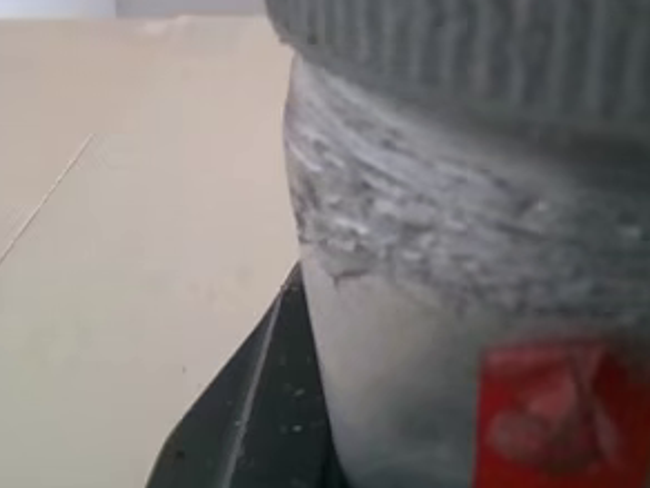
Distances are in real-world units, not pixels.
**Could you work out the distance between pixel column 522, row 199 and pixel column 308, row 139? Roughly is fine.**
Just about 15 mm.

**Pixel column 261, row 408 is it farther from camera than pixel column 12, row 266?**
No.

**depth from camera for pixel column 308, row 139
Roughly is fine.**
Around 61 mm.

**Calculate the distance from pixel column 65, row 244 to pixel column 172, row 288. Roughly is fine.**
Just about 69 mm.

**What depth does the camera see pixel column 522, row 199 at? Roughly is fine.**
56 mm.

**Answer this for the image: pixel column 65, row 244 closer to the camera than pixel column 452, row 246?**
No.

